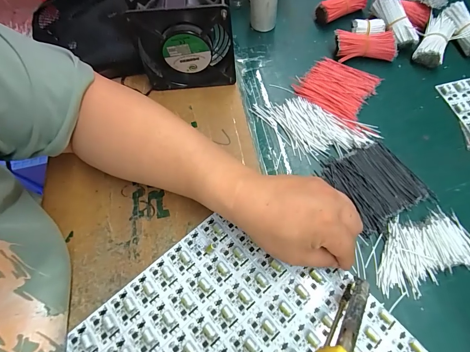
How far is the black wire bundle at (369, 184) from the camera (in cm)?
33.5
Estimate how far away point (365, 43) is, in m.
0.408
